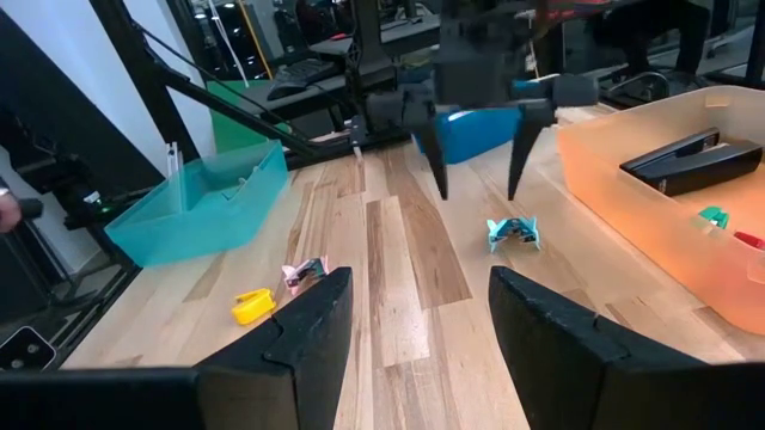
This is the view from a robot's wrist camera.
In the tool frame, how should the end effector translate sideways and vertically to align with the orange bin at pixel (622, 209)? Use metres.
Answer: 0.19 metres right, 0.05 metres down
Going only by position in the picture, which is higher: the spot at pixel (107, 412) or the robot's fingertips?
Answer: the robot's fingertips
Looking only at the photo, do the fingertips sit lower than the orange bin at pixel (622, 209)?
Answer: yep
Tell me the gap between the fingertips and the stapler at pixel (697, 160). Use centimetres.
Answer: 39 centimetres
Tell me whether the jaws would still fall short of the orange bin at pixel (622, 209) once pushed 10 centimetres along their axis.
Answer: yep
